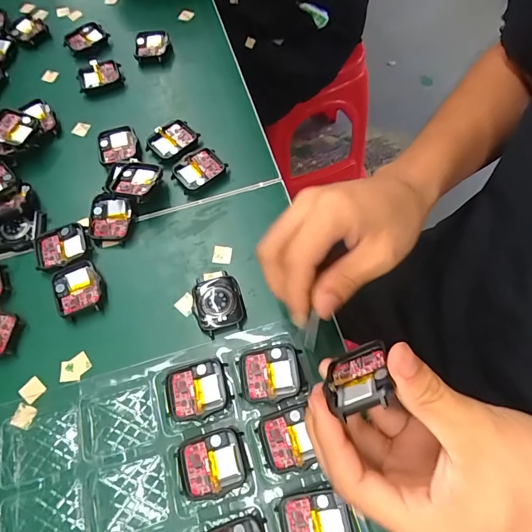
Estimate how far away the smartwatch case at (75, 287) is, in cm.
31.8
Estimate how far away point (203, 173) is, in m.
0.359
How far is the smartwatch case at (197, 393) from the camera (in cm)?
27.9
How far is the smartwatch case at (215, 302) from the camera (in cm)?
30.8
